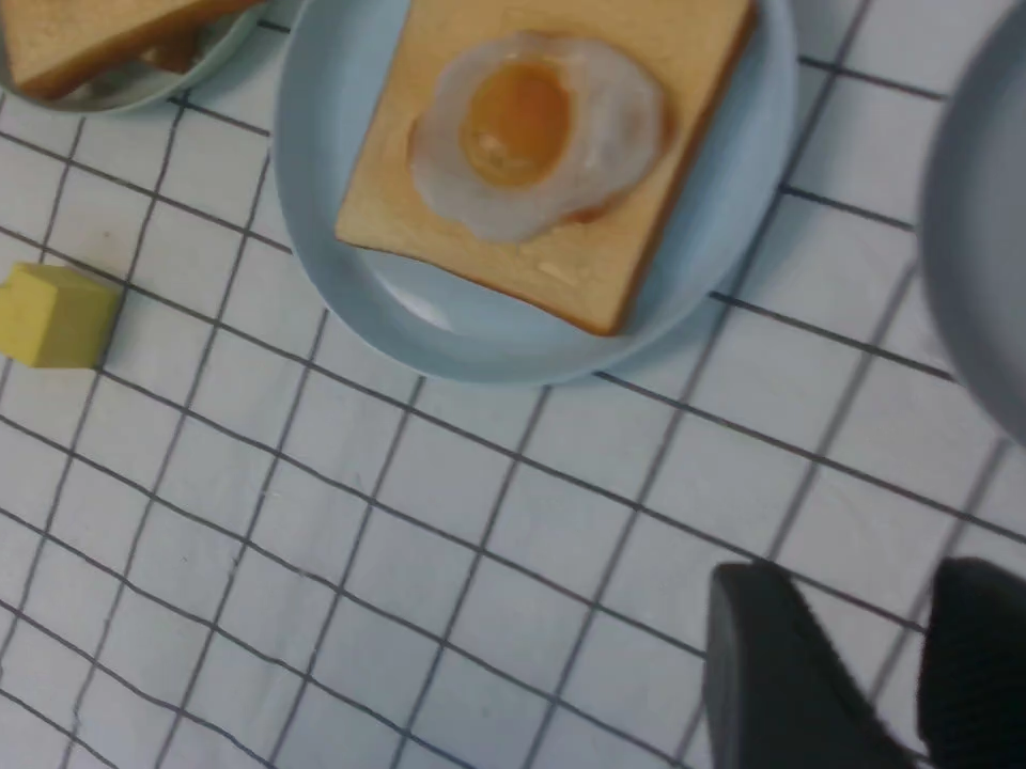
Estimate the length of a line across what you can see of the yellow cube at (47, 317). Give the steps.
True size ≈ 4.5 cm
Opposite edges: (27, 365), (68, 269)
Apparent size = √((68 − 27)² + (365 − 269)²) = 104 px
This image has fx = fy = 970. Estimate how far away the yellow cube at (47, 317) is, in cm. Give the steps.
Depth = focal length × true size ÷ apparent size = 970 × 4.5 ÷ 104 = 42.0 cm
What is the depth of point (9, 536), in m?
0.46
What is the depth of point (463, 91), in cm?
32.8
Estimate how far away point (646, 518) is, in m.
0.35
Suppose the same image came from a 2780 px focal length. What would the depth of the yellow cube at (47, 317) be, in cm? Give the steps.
Depth = focal length × true size ÷ apparent size = 2780 × 4.5 ÷ 104 = 120.3 cm
